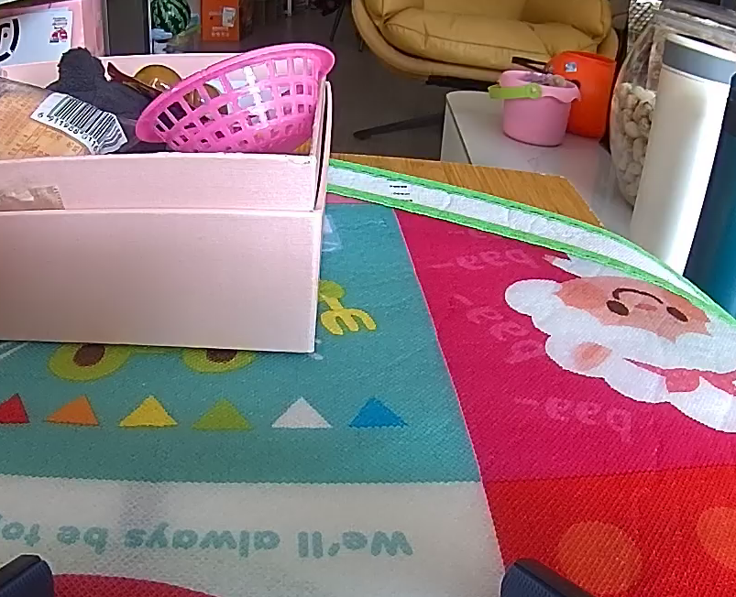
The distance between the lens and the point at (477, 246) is 318mm.
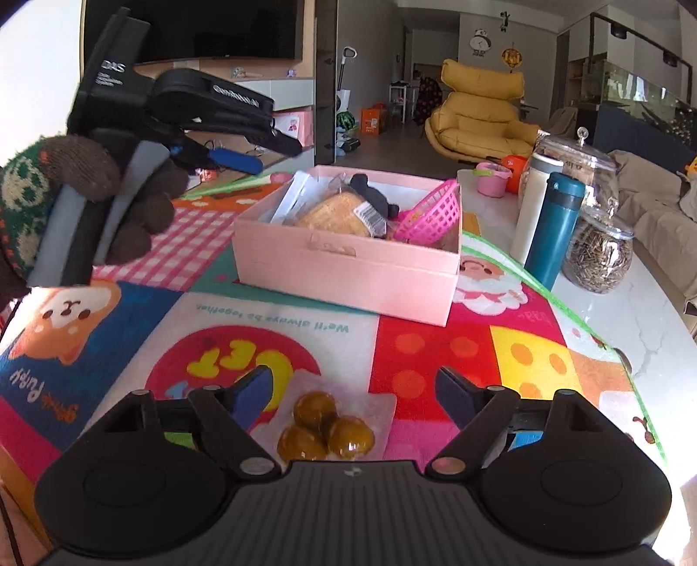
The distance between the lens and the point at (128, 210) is 159mm.
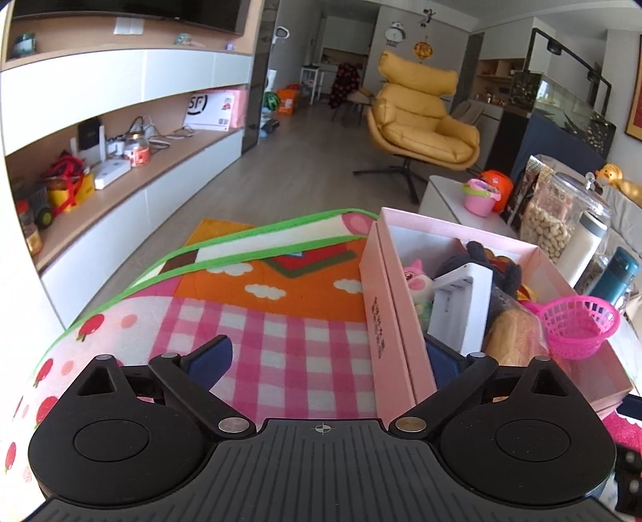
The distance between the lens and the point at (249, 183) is 1700mm.
